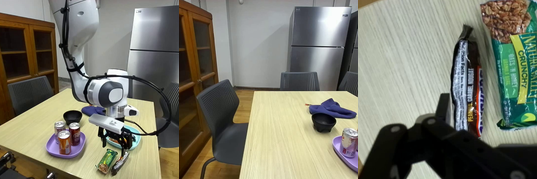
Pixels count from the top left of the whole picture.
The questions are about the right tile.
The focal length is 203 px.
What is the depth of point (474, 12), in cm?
20.7
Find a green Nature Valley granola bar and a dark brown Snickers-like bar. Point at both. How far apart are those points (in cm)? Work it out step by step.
Green Nature Valley granola bar: at (520, 71), depth ≈ 19.2 cm
Dark brown Snickers-like bar: at (466, 88), depth ≈ 20.2 cm
Gap across the image ≈ 5.3 cm
Depth gap = 20.2 − 19.2 = 1.0 cm
Straight-line distance = √(gap across the image² + depth gap²) = √(5.3² + 1.0²) = 5.4 cm
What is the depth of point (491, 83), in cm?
22.2
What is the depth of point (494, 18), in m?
0.192
